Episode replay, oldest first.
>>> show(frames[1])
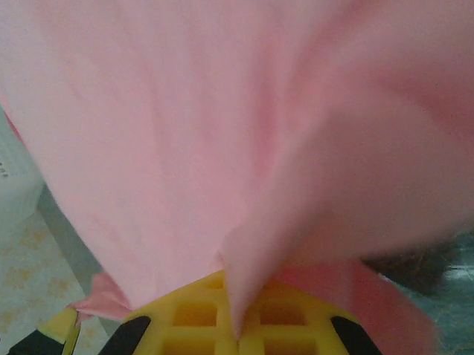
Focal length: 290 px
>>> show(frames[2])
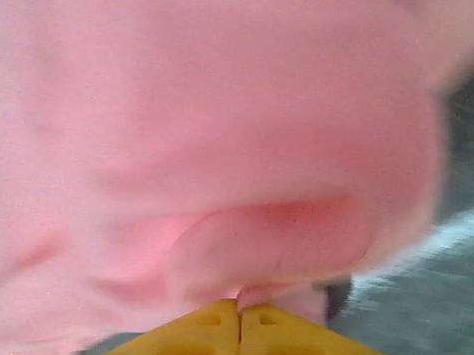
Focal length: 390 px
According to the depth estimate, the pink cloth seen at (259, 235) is 0.122 metres from the camera.
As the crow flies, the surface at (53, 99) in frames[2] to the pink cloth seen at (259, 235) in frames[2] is 0.101 metres.
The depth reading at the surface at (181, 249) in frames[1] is 0.272 metres.
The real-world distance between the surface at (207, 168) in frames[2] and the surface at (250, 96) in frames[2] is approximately 0.031 metres.
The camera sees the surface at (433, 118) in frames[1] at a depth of 0.117 metres.
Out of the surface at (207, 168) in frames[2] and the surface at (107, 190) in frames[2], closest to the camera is the surface at (207, 168) in frames[2].
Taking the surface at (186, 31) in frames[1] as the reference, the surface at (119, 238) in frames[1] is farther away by 0.165 metres.
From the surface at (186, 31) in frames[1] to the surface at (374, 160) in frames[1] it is 0.138 metres.
